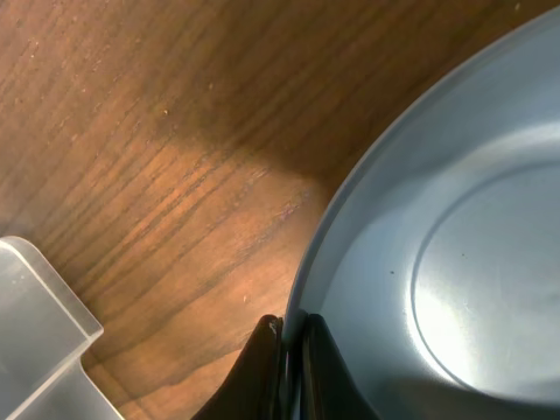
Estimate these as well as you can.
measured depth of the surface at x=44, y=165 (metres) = 0.170
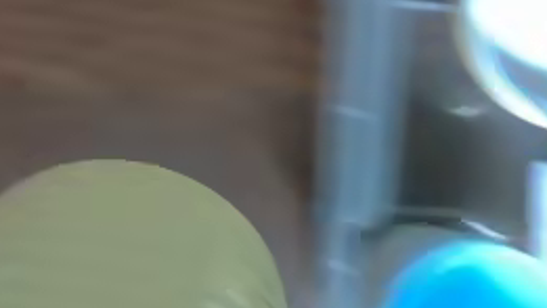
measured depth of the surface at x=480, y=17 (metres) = 0.308
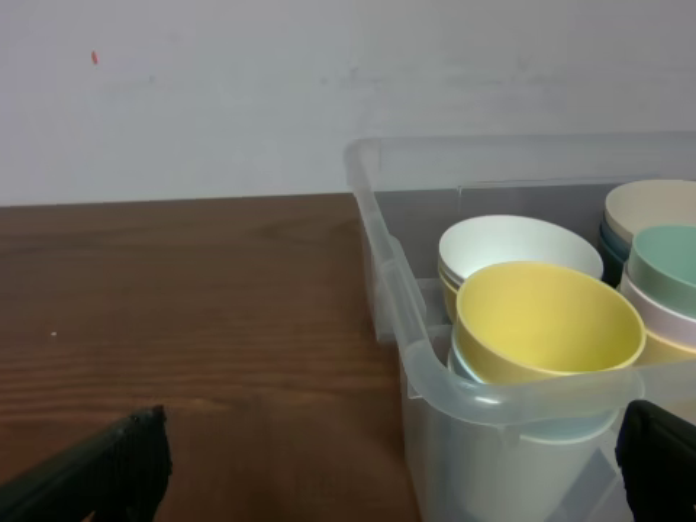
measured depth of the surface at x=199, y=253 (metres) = 0.495
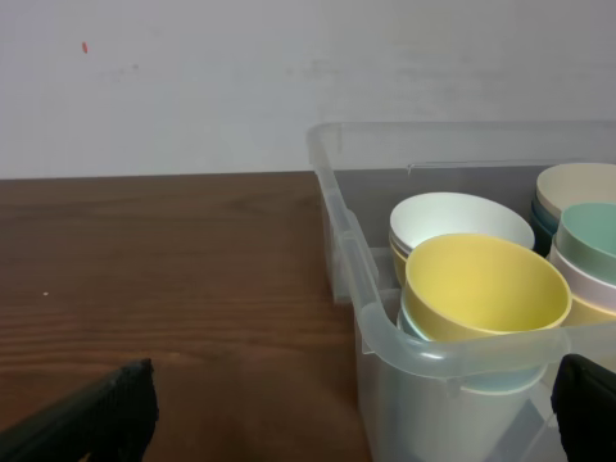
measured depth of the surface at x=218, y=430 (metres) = 0.268
